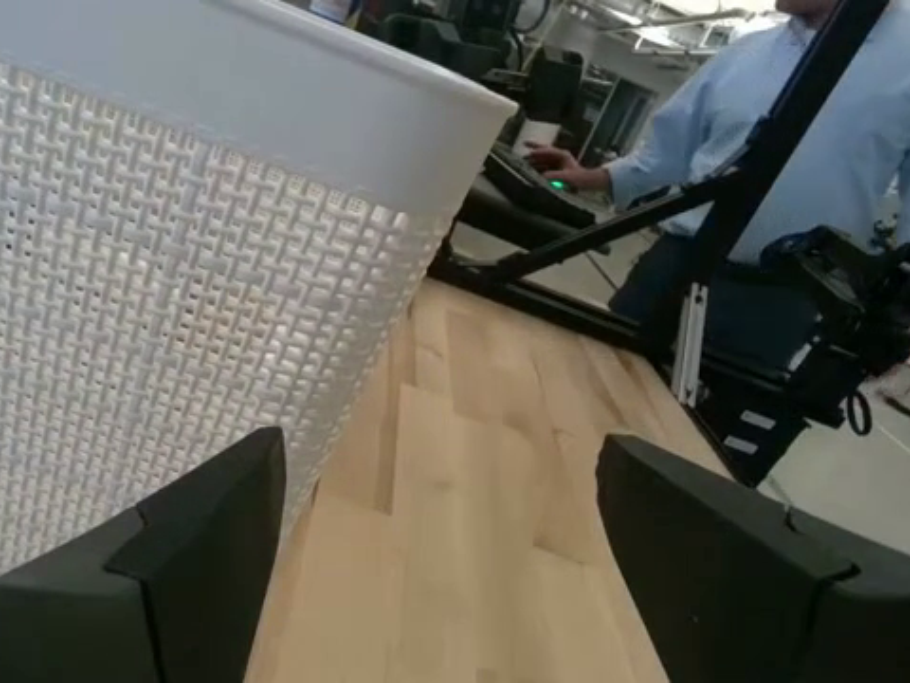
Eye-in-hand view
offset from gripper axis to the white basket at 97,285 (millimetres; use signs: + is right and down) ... (-77, -21)
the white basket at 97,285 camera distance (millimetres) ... 141
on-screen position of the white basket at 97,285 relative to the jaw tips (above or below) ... above
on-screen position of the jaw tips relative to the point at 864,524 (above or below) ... above
